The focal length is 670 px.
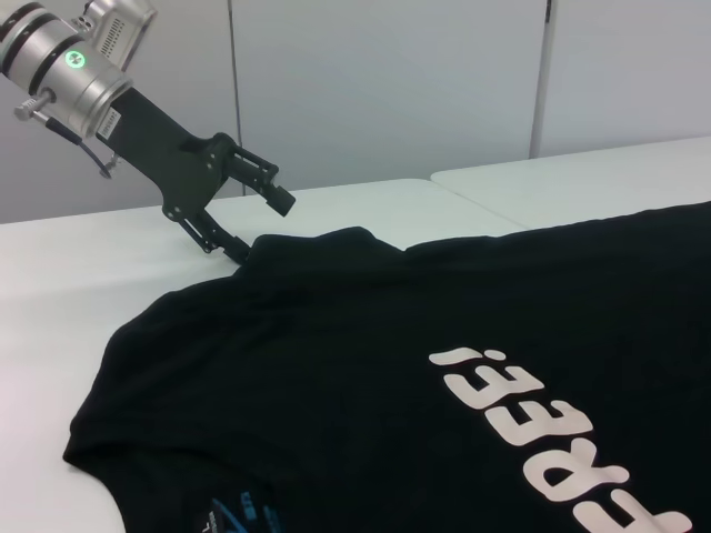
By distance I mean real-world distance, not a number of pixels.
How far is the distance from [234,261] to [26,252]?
0.186 meters

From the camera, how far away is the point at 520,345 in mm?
454

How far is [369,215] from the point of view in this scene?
27.43 inches

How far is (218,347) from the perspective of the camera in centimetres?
44.8

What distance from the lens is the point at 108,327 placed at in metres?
0.477

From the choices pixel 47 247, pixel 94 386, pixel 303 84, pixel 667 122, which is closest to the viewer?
pixel 94 386

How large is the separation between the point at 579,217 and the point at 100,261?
1.523ft

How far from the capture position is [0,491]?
1.078 feet

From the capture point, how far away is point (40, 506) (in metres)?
0.319

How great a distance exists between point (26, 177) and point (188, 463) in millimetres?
607

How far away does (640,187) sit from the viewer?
2.603 ft

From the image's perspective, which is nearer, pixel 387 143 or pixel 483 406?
pixel 483 406

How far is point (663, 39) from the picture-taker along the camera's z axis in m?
0.938

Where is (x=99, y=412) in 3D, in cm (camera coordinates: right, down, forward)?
(-14.8, 8.1, 38.3)

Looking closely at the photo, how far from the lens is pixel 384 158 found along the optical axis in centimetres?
91.3

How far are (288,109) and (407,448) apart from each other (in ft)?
1.961

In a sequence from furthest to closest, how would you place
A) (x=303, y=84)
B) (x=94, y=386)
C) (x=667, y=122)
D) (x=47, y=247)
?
1. (x=667, y=122)
2. (x=303, y=84)
3. (x=47, y=247)
4. (x=94, y=386)

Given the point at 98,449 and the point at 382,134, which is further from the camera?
the point at 382,134

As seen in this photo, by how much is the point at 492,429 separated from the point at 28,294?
368mm

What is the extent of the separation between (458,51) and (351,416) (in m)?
0.625

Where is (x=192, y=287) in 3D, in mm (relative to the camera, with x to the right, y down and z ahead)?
(-129, 14, 514)

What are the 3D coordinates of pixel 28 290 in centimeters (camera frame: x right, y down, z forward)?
(-25.9, 1.7, 52.8)

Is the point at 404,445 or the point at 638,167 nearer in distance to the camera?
the point at 404,445
